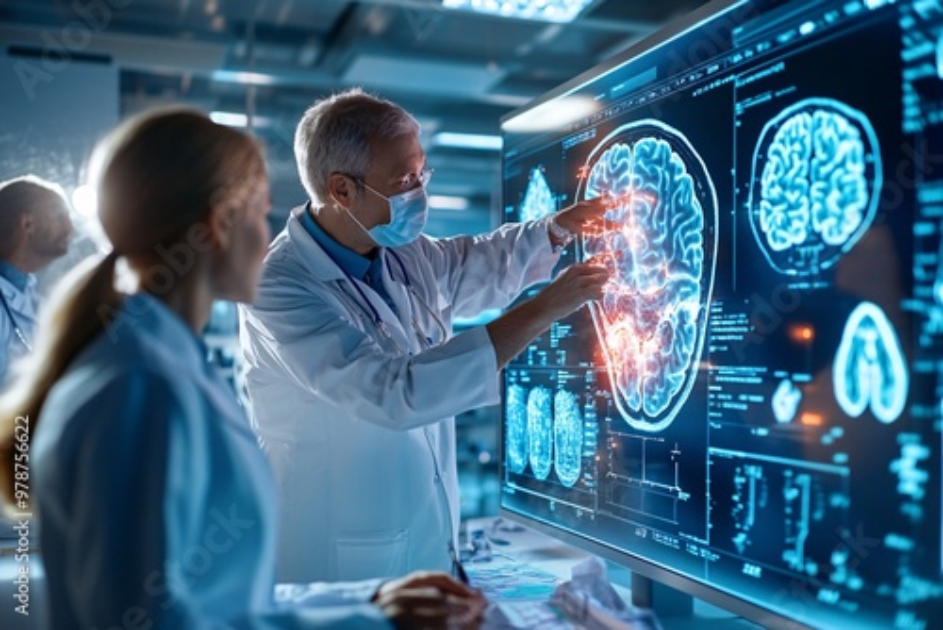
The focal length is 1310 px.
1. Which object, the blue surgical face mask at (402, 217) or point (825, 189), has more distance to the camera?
the blue surgical face mask at (402, 217)
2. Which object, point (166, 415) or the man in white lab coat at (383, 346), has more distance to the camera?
the man in white lab coat at (383, 346)
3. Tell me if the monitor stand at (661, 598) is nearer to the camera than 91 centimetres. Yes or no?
no
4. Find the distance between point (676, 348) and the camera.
179 centimetres
